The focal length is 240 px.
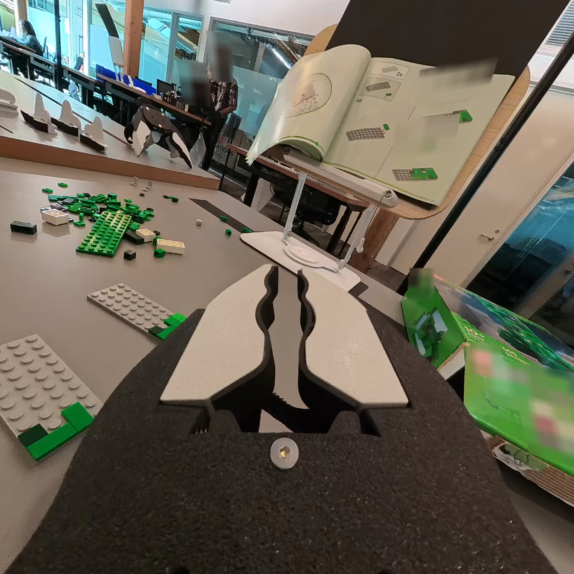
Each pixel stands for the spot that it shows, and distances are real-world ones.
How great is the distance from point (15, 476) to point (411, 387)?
0.169 metres

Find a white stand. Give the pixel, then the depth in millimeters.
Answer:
(304, 254), 475 millimeters

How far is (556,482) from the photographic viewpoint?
17.6 centimetres

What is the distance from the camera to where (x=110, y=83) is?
2.811m

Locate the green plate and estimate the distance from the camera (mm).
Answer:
(105, 233), 285 mm

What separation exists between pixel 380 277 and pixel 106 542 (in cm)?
317.1

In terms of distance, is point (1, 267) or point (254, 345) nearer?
point (254, 345)

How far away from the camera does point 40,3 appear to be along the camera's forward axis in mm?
4149

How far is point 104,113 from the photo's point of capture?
356.0 cm

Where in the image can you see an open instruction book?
(388,124)

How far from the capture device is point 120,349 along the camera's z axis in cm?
17.5

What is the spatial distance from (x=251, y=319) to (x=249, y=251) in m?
0.341

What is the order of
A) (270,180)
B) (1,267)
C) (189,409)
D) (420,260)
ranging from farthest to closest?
1. (270,180)
2. (420,260)
3. (1,267)
4. (189,409)

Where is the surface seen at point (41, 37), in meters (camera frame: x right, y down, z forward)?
(-4.309, -4.372, 4.220)

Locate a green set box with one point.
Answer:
[484, 351]

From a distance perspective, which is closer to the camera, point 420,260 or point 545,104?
point 420,260

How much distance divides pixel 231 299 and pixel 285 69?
5.342 meters

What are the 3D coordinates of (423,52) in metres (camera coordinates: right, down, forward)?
(0.196, -0.338, 0.347)

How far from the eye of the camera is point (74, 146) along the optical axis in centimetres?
45.8

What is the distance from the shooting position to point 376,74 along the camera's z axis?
0.369 metres

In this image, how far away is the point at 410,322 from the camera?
0.374 m
